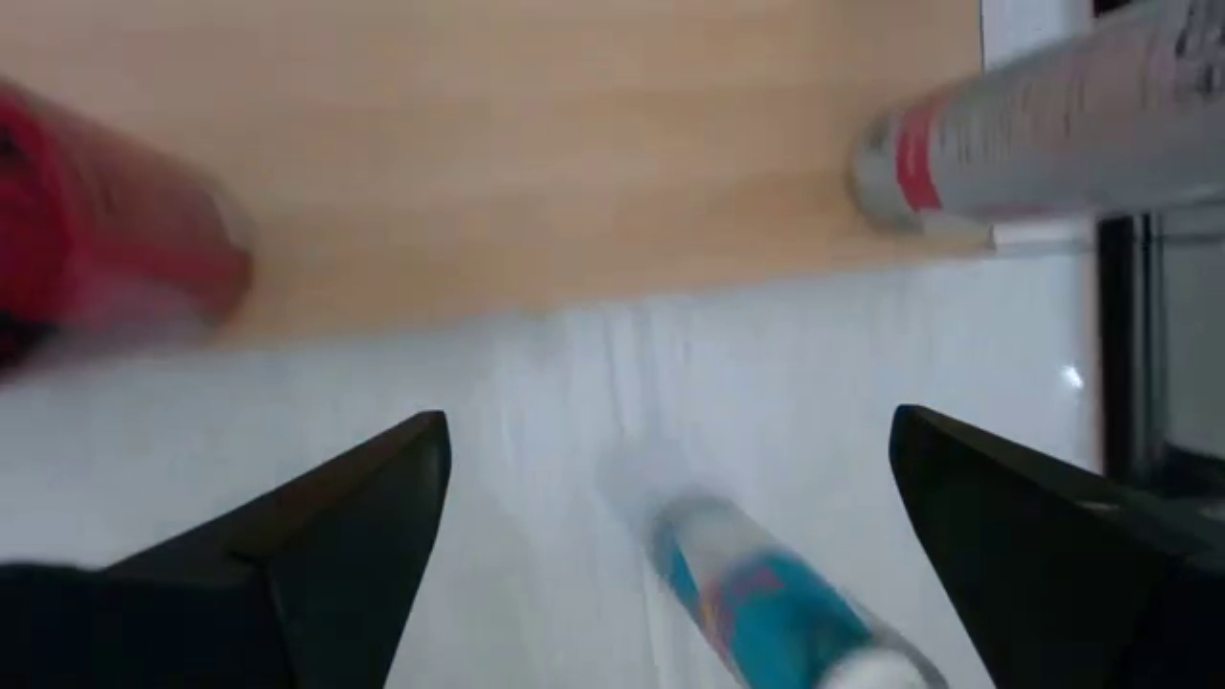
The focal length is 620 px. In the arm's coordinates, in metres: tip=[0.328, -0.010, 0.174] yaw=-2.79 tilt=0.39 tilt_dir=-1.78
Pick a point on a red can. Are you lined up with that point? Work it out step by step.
Red can: pixel (125, 259)
Where the gripper would land: (547, 371)
Error right in the image ≈ -0.109 m
Error up in the image ≈ 0.036 m
Image right, in the arm's axes = (cos(yaw), sin(yaw)) = (cos(-2.79), sin(-2.79)) = (-0.939, -0.344)
Image up, in the arm's axes = (-sin(yaw), cos(yaw)) = (0.344, -0.939)
Move = error right × image right + error up × image up = -0.109 × (-0.939, -0.344) + 0.036 × (0.344, -0.939) = (0.115, 0.004) m
New position = tip + move = (0.328, -0.010) + (0.115, 0.004) = (0.443, -0.006) m
Distance to move = √(0.115² + 0.004²) = 0.115 m
Lined up (within 0.02 m)? 0.115 ≥ 0.02, so no
